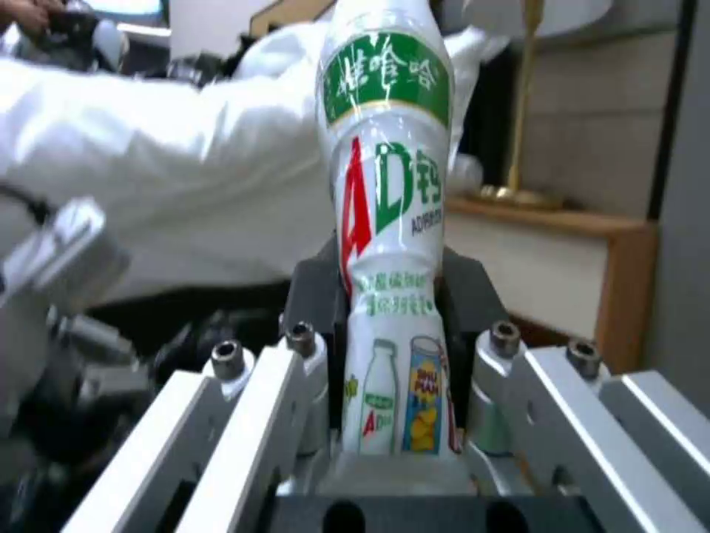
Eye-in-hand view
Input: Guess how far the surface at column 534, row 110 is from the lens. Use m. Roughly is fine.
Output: 0.96
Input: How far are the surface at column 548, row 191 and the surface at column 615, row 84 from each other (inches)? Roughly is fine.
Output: 9
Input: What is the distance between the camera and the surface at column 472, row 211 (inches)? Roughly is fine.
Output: 31
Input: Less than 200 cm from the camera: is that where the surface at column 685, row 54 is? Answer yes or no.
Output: yes
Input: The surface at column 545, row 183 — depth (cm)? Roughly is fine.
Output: 95
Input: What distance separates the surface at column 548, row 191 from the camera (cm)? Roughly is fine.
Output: 95
